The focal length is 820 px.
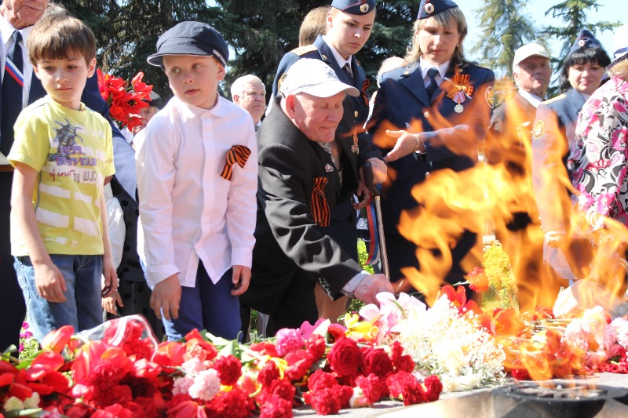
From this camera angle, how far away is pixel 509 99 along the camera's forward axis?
20.9ft

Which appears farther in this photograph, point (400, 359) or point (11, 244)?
point (11, 244)

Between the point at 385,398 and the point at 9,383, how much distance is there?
1.26 meters

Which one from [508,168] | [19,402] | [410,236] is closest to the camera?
[19,402]

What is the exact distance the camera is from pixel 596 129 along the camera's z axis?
4.45 meters

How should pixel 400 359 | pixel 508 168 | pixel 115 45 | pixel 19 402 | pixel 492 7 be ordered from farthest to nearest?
pixel 492 7 → pixel 115 45 → pixel 508 168 → pixel 400 359 → pixel 19 402

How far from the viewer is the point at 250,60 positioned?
21.1 meters

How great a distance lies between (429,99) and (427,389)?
2.67 m

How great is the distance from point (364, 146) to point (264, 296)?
106 cm

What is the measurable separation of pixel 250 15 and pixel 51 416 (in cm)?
1960

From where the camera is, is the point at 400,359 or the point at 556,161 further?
the point at 556,161

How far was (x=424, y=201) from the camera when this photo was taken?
4.94 meters

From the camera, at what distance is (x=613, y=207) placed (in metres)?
4.36

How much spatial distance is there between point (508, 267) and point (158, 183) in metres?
3.32

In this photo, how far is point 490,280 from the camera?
4449mm

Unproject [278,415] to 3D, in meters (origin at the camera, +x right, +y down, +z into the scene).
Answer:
(-0.11, 0.62, 2.46)

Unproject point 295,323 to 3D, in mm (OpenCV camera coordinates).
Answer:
(-102, 636, 4520)

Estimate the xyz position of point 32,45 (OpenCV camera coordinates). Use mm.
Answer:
(-1239, -719, 3588)

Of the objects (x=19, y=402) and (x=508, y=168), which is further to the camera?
(x=508, y=168)

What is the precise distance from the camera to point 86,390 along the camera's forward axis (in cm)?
235

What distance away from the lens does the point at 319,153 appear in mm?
4258

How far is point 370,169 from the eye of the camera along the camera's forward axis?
450 centimetres

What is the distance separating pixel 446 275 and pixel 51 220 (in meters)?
2.47
